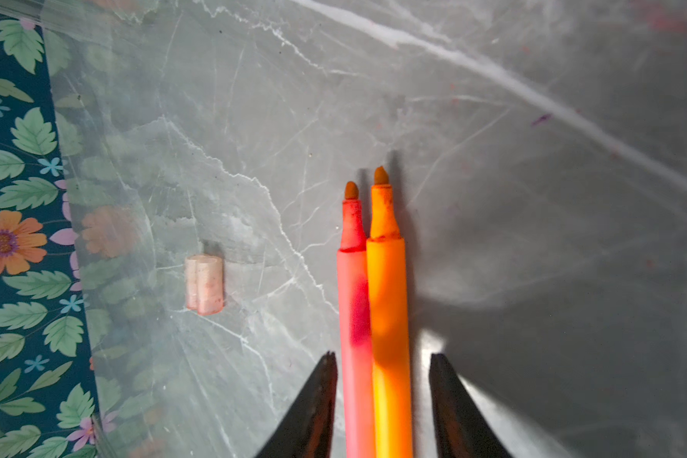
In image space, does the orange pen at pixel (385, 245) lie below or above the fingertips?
The orange pen at pixel (385, 245) appears above the fingertips in the photo.
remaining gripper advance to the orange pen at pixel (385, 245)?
0.02 metres from the fingertips.
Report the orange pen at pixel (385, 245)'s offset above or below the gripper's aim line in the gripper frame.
Go 0.04 metres up.
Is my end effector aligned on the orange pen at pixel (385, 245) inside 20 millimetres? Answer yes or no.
No.
